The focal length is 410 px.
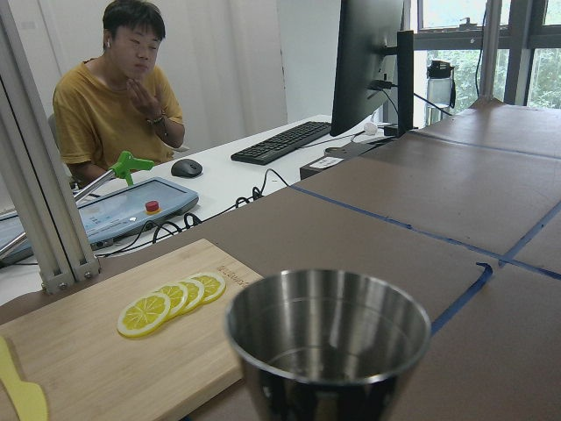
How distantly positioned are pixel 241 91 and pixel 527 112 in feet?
5.93

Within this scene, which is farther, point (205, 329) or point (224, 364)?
point (205, 329)

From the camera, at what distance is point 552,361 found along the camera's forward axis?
355 mm

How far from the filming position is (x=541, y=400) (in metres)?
0.32

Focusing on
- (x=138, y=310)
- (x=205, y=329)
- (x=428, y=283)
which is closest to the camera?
(x=205, y=329)

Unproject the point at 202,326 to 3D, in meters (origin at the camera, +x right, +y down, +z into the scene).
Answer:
(-0.081, 0.116, 0.416)

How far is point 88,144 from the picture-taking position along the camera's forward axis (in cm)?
153.9

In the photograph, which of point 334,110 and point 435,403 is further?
point 334,110

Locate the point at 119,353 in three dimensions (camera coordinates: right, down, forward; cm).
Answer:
(-15.6, 13.5, 39.3)

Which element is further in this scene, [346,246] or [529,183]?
[529,183]

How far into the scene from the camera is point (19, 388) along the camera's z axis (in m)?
0.36

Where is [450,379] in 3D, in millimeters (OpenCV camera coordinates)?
(146, 143, 350)

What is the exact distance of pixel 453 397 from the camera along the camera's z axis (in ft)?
1.09

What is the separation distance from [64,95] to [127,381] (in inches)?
54.81

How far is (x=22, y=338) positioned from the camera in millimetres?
425

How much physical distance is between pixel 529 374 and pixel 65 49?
2461mm

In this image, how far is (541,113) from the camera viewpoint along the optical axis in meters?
1.07

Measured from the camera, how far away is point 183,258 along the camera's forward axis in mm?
543

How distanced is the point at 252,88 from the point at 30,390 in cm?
232.3

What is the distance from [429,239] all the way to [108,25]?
1246 mm

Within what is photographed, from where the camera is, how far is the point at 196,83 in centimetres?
271.5

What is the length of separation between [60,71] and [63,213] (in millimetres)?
2029

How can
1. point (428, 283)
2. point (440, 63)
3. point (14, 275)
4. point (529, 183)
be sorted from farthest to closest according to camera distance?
point (440, 63) → point (14, 275) → point (529, 183) → point (428, 283)
